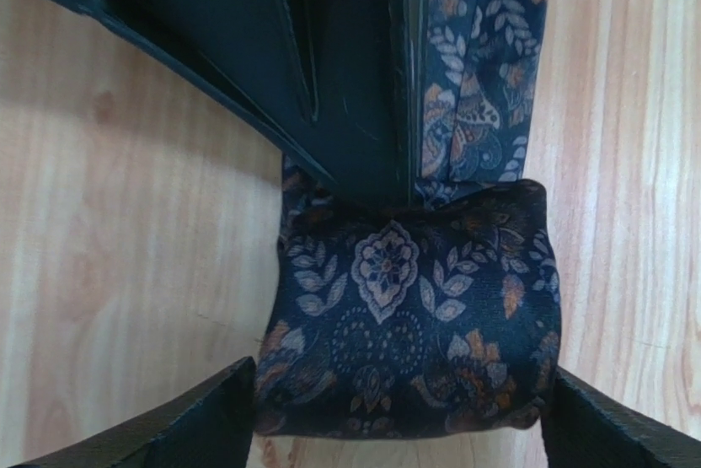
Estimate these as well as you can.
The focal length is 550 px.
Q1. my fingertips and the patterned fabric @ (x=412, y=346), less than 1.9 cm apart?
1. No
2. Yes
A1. 1

